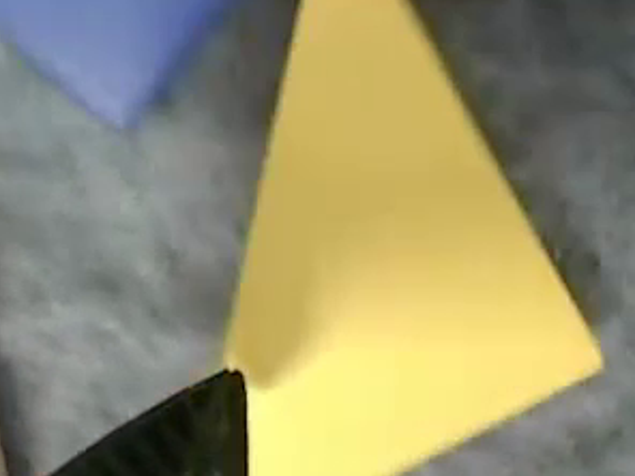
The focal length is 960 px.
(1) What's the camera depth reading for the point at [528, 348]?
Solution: 0.13 m
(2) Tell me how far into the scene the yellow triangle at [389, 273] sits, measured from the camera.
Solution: 0.13 m
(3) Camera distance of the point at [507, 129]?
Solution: 0.12 m
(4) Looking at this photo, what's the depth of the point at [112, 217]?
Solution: 0.13 m
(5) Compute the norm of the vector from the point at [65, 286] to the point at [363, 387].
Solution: 0.04 m
